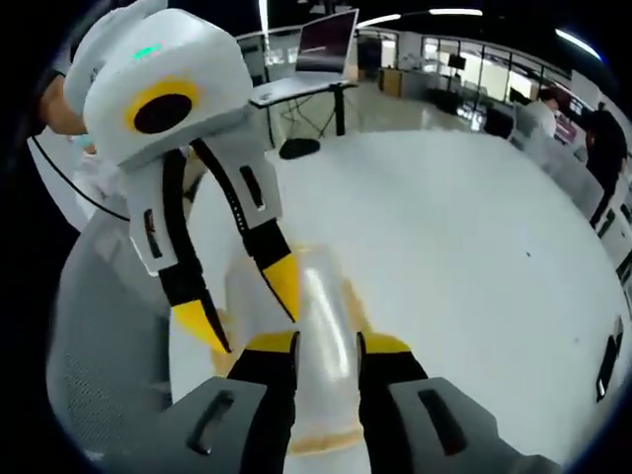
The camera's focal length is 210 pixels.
Question: Does point (387, 125) appear deeper in the image than point (477, 201)? (Y/N)
Answer: Y

Question: Using depth, how far is point (387, 125) from point (217, 248) (centimetres)?
Answer: 288.5

Question: Estimate the distance from the camera to point (217, 248). Report lengths in centimetres.
Answer: 29.9

Question: Relative to the camera, is point (317, 80) nearer than point (340, 229)? (Y/N)
Answer: N

Question: Along the viewing direction, how far away is point (315, 143) (centimetres)?
Answer: 46.5

Question: Please tell me the depth of point (484, 334) as seen from the camera. Report lengths in centimetres.
Answer: 18.0

